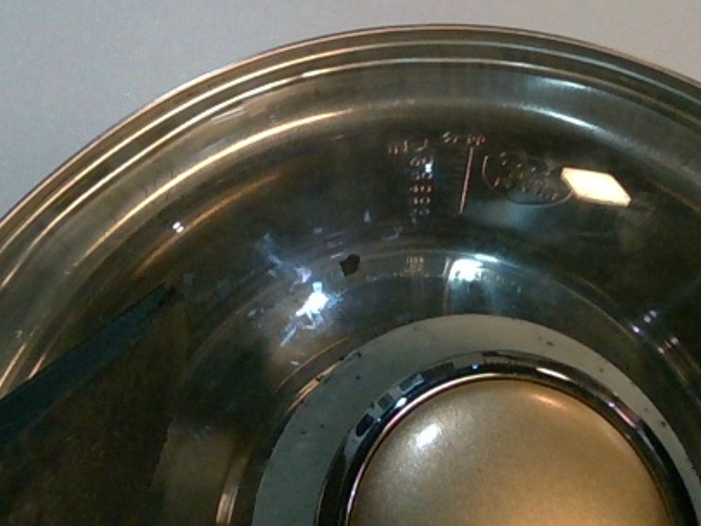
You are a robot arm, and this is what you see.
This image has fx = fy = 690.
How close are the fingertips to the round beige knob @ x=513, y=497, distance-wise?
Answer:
Distance is 3 cm.
